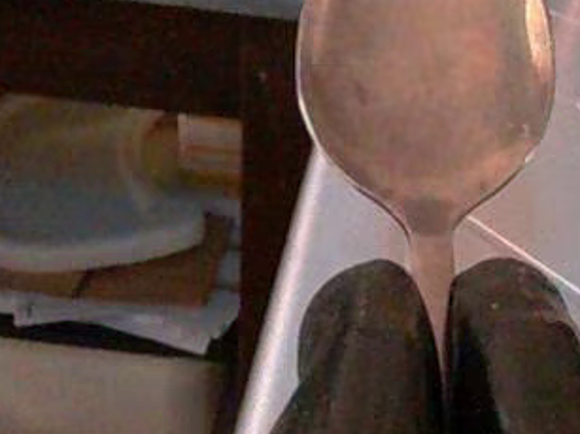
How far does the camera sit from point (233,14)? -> 18.1 in
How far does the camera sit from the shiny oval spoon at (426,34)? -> 4.9 in
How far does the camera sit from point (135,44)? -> 19.0 in
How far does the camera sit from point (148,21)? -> 18.5 in
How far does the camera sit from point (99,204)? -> 38.2 in
